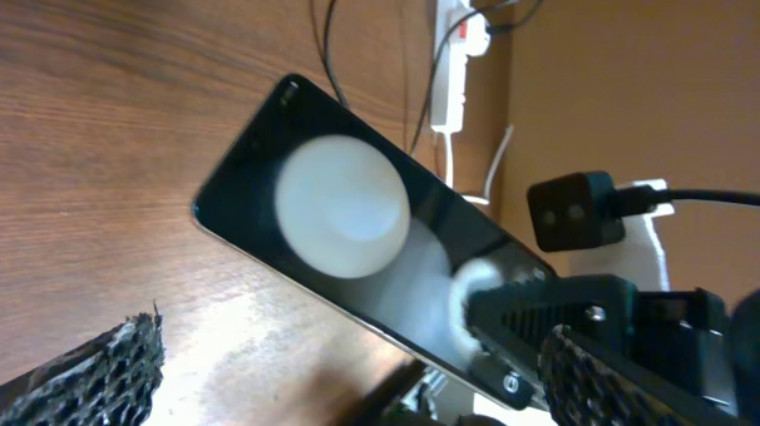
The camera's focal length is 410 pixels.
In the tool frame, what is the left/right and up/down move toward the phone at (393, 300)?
right by 0.014 meters, down by 0.032 meters
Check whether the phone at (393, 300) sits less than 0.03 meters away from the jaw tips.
no
